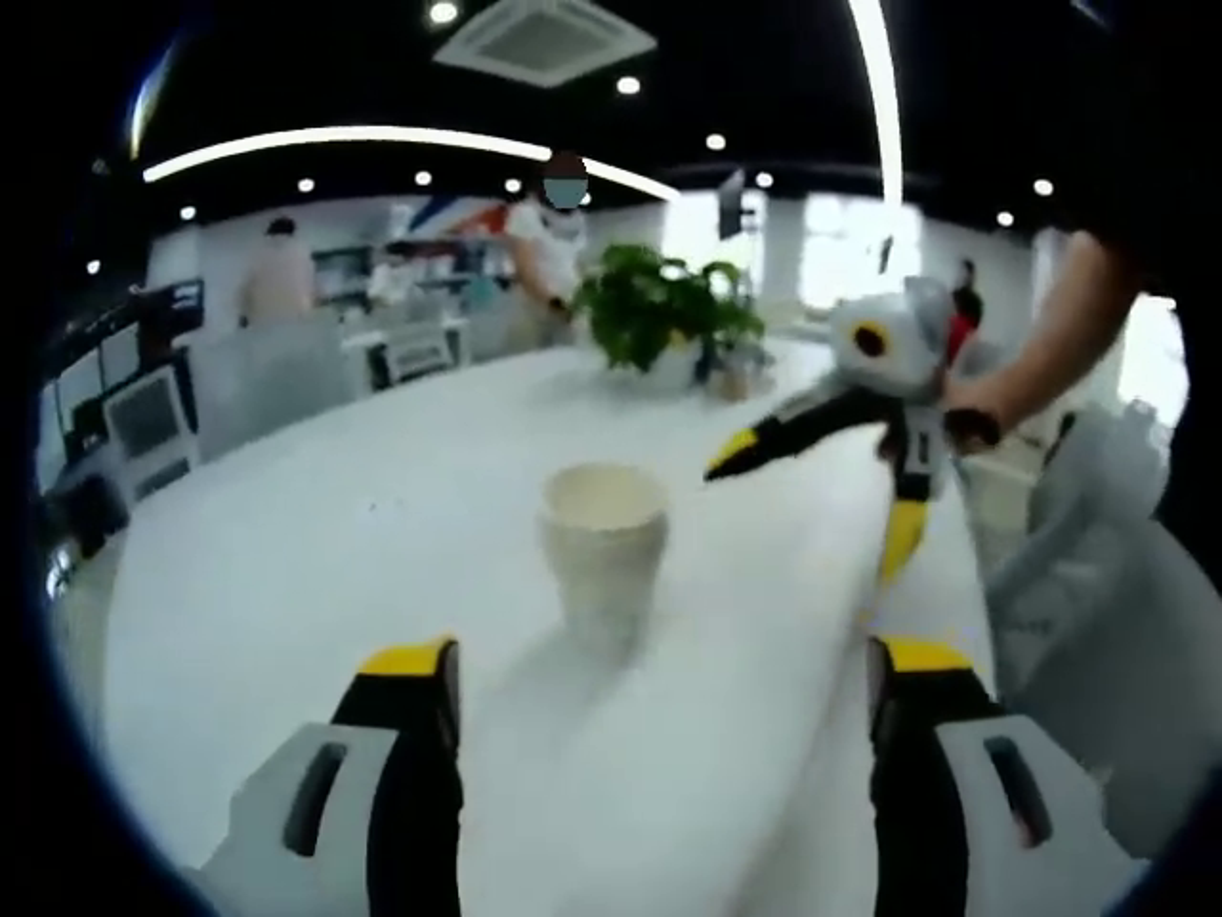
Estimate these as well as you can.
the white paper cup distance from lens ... 24.0cm
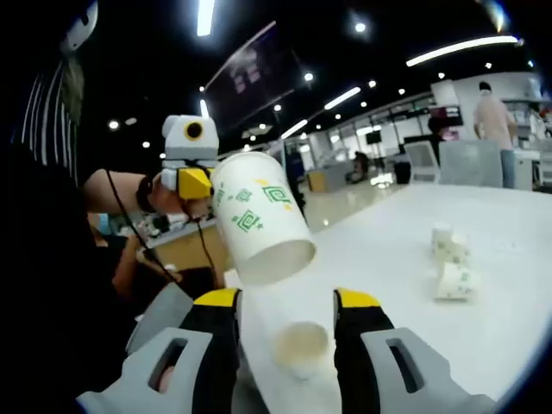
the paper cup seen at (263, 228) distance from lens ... 10.6cm
